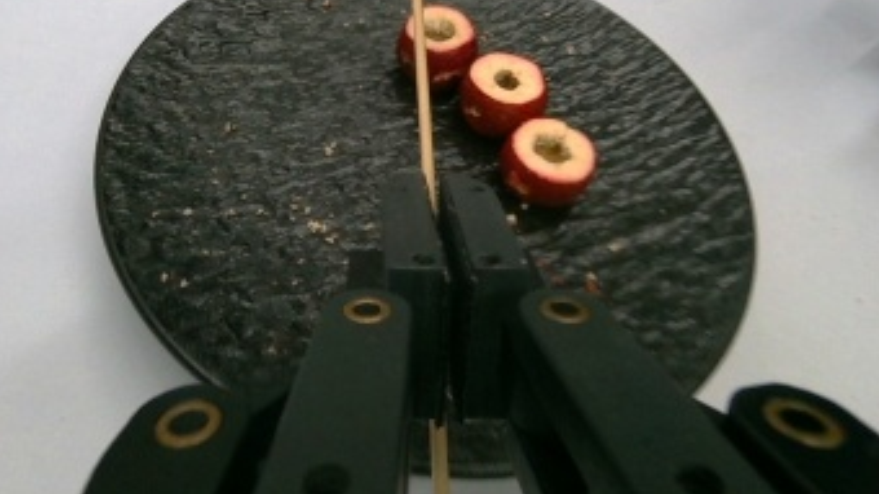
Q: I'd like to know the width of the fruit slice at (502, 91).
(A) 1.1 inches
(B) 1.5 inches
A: (A) 1.1 inches
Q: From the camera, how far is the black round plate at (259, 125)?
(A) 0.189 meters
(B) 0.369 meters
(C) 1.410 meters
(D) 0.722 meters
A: (A) 0.189 meters
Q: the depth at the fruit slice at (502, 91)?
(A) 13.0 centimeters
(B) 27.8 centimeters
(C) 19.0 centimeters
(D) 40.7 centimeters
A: (C) 19.0 centimeters
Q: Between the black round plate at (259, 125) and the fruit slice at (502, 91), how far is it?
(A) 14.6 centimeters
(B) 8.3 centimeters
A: (B) 8.3 centimeters
